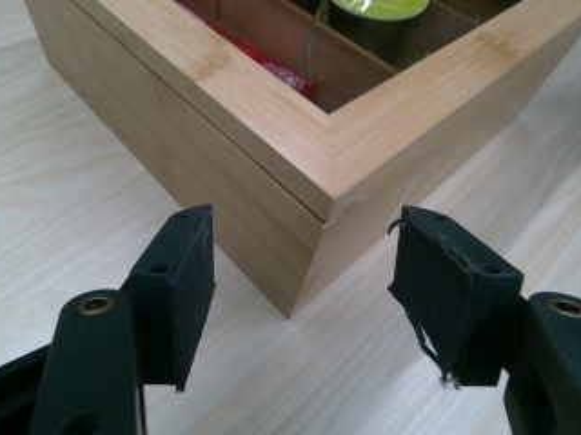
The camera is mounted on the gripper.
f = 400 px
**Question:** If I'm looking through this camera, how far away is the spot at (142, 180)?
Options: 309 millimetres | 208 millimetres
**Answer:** 208 millimetres

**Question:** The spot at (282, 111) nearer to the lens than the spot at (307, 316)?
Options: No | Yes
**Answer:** Yes

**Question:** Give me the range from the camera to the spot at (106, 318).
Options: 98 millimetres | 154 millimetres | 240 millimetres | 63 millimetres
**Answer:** 63 millimetres

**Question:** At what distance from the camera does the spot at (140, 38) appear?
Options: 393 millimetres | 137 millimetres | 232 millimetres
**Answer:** 137 millimetres

